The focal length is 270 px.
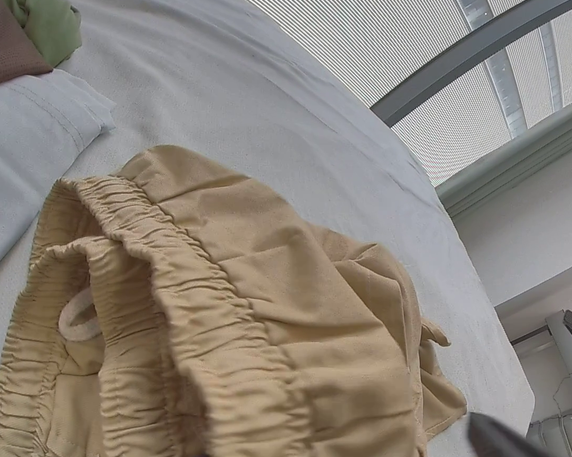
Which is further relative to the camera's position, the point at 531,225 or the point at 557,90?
the point at 531,225

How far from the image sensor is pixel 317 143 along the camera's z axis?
468 millimetres

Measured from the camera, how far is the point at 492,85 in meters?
1.17

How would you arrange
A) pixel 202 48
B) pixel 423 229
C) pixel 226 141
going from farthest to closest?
1. pixel 423 229
2. pixel 202 48
3. pixel 226 141

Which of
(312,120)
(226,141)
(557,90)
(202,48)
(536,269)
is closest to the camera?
(226,141)

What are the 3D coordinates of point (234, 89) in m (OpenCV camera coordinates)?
(-0.079, -0.194, 0.382)

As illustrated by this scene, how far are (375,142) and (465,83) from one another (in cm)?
88.4

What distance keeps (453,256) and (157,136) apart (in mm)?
847

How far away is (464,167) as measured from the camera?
160.9 centimetres

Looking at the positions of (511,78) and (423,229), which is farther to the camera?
(511,78)

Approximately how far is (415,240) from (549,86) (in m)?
1.66

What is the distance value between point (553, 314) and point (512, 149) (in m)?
1.50

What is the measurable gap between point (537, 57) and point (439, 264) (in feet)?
4.88

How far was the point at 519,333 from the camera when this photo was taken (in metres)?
1.67

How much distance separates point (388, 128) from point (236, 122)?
1.18 metres

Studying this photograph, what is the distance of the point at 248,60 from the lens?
1.566 ft

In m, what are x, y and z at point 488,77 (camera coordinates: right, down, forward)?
(0.999, -0.877, 1.132)

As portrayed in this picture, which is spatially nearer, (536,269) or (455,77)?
(455,77)

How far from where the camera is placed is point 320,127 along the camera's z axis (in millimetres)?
530

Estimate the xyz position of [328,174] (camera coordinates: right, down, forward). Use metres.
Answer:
(0.064, -0.085, 0.427)

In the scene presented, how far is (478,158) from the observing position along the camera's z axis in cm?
153.7

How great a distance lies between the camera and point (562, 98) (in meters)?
1.12

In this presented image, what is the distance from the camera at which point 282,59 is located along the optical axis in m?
0.64
